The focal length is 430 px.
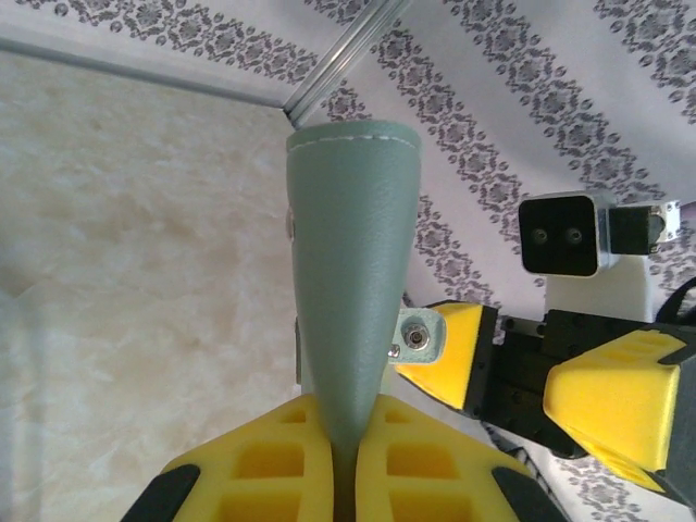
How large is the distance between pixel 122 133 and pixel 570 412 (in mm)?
498

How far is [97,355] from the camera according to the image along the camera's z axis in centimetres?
32.7

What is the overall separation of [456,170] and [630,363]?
599 millimetres

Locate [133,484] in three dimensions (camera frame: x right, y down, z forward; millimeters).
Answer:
(-146, 154, 297)

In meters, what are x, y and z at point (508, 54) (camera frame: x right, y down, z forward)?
(0.249, -0.311, 0.629)

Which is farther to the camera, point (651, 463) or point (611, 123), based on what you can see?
point (611, 123)

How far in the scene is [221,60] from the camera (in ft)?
2.063

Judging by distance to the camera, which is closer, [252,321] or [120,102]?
[252,321]

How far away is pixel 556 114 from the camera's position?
0.609 meters

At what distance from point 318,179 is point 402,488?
4.8 cm

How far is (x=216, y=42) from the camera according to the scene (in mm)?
596

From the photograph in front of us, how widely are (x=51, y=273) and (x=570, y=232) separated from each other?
366mm

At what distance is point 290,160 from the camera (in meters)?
0.074

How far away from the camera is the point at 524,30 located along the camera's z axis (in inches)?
24.10

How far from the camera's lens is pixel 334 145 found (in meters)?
0.068

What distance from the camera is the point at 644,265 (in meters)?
0.201

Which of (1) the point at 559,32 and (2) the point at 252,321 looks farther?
(1) the point at 559,32

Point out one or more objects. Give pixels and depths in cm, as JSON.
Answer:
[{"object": "card holder", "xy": [348, 272], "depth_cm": 6.9}]
